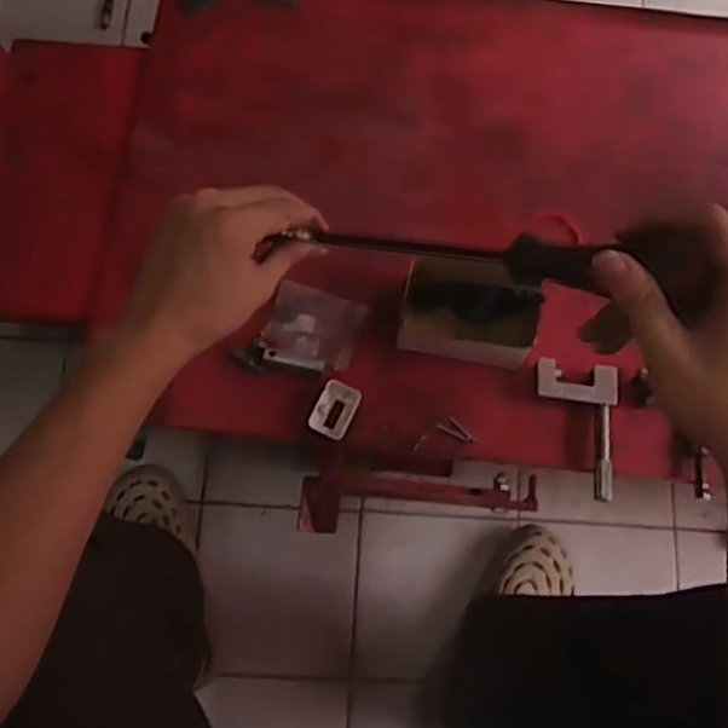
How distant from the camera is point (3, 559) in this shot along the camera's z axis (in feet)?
1.187

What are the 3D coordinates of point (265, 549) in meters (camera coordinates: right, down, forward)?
(-0.117, 0.221, 0.901)

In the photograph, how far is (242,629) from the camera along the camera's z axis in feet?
2.832

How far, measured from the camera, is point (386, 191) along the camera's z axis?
2.880ft

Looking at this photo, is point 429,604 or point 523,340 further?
point 429,604

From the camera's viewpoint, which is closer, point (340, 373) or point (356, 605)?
point (340, 373)

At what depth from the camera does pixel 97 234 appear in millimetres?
860

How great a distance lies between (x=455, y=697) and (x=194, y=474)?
40.7 cm

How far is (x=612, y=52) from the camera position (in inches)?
37.16

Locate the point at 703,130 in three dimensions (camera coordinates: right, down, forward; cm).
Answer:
(40.8, -28.2, 91.3)

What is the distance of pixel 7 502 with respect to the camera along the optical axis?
377mm

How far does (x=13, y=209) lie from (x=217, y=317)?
1.653 ft

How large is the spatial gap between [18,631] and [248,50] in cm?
74.7

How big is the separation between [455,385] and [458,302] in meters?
0.089

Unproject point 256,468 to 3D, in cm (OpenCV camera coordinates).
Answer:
(-12.8, 12.5, 90.7)

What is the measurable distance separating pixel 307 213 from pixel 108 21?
856mm

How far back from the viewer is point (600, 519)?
945 millimetres

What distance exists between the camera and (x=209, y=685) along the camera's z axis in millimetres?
833

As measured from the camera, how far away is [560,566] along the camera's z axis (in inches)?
34.65

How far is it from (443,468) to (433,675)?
237mm

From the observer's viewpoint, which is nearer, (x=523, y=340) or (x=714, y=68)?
(x=523, y=340)
